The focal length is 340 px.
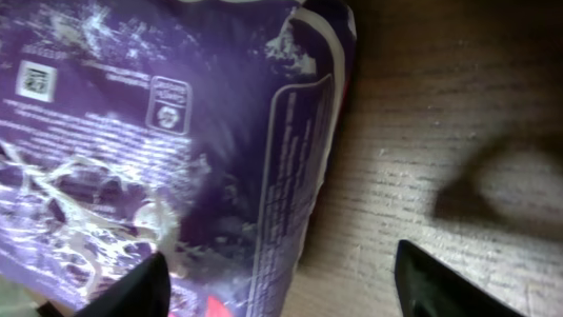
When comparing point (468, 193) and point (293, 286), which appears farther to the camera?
point (293, 286)

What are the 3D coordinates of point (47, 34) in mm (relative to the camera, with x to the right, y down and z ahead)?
(-53, -28, 75)

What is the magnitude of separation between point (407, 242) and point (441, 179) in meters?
0.02

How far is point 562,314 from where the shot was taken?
91mm

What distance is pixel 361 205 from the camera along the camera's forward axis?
0.12 meters

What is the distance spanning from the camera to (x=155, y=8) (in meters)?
0.07

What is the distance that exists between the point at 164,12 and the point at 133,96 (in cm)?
1.9

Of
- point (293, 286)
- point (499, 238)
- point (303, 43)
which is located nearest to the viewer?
point (303, 43)

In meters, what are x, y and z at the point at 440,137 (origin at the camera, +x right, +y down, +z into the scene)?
(0.043, -0.006, 0.094)

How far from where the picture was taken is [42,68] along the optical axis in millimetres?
75

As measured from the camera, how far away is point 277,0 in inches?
2.69

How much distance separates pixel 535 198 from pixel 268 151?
68mm

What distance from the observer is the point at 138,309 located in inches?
2.95

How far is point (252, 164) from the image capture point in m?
0.07

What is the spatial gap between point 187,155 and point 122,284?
1.26 inches

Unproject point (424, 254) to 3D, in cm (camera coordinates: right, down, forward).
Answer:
(3.5, 2.3, 8.4)

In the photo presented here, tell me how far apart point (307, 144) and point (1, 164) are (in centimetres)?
8.4

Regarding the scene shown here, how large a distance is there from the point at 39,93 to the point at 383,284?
0.12 m

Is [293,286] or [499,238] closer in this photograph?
[499,238]

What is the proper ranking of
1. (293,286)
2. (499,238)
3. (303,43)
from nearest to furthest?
(303,43), (499,238), (293,286)

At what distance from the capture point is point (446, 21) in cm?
8.3

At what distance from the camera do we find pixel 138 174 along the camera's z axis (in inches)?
3.04

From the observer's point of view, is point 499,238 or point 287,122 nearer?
point 287,122
